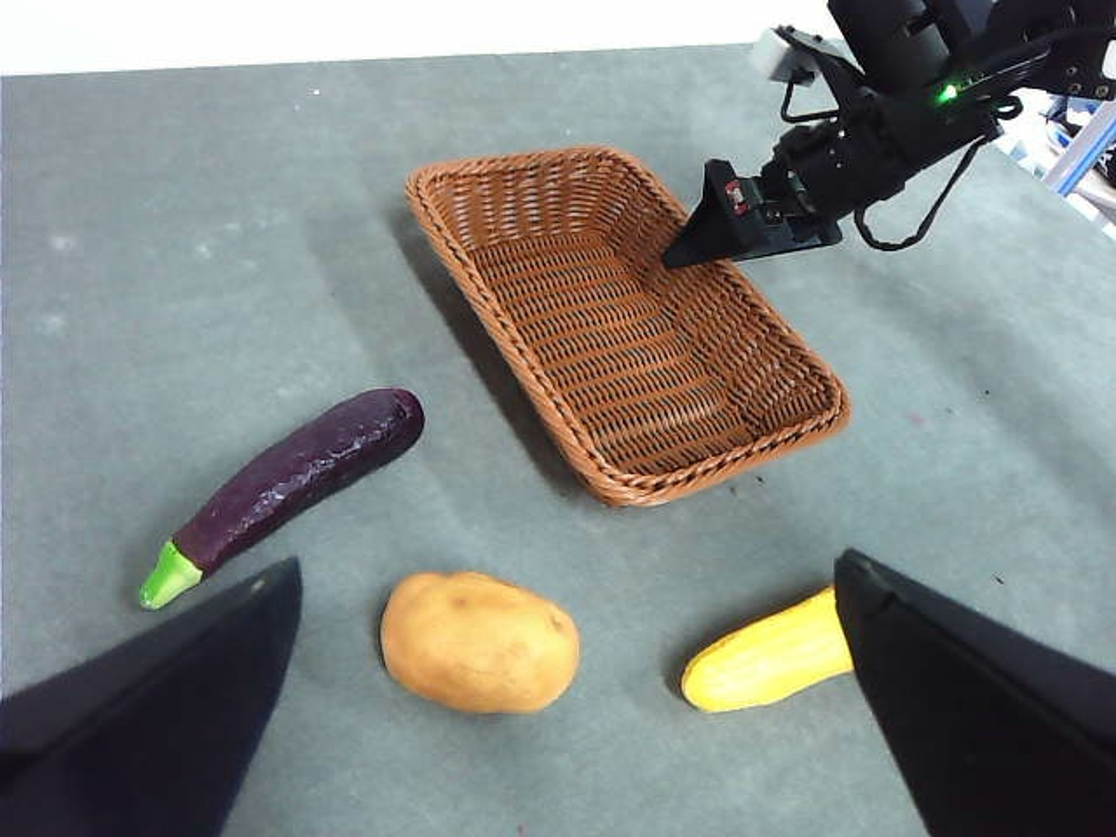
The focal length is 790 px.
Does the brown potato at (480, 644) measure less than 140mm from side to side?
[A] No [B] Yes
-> [B]
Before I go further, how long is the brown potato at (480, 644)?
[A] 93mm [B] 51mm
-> [A]
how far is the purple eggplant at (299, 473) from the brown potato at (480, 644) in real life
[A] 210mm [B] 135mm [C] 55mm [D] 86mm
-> [B]
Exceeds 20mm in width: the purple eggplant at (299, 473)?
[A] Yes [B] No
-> [A]
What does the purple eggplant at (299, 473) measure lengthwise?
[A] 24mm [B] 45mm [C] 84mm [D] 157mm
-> [D]
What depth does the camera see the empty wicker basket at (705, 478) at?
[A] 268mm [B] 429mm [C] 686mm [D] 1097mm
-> [B]
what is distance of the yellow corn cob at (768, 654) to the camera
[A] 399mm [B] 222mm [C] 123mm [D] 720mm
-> [A]
